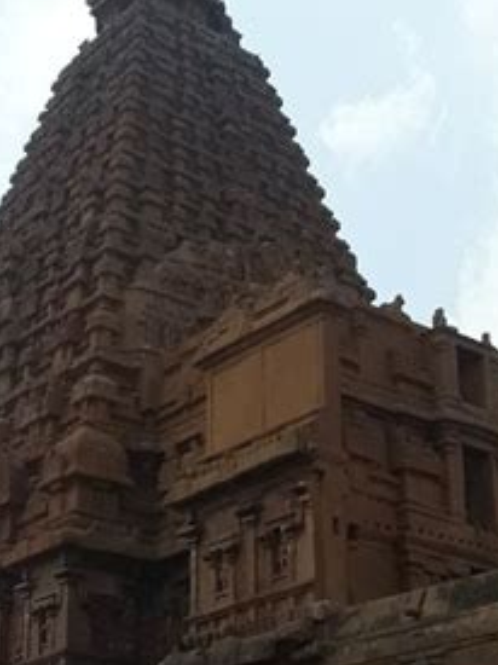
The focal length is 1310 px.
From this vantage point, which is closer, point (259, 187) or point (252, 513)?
point (252, 513)

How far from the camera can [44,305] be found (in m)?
44.9

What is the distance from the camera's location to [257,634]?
24.5m

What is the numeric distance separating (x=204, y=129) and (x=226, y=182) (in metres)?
2.63

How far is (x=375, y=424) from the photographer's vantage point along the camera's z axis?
28.8 m

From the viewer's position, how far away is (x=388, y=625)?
21.7 meters

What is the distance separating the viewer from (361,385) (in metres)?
28.5

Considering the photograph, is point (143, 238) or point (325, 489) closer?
point (325, 489)

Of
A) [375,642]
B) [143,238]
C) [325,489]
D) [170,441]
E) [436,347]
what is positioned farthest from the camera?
[143,238]

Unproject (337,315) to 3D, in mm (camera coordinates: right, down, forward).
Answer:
(1897, -347, 28569)

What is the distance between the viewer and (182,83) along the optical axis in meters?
51.9

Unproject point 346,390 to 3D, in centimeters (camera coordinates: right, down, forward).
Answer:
(208, 124, 2801)

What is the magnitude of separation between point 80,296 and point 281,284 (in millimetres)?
12879

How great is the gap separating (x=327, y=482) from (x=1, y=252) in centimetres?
2749

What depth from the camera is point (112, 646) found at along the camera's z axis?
3365 centimetres

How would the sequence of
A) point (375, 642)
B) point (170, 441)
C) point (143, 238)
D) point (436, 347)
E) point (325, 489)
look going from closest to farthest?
point (375, 642) < point (325, 489) < point (436, 347) < point (170, 441) < point (143, 238)

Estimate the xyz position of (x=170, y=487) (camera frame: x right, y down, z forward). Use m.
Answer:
(-2.18, 4.28, 36.20)

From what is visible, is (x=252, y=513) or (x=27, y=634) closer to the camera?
(x=252, y=513)

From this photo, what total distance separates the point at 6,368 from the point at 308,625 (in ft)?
78.4

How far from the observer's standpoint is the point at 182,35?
5489 cm

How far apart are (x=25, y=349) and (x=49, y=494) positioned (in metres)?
9.20

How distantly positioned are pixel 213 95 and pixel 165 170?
6.85 metres

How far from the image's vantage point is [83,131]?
5090 centimetres
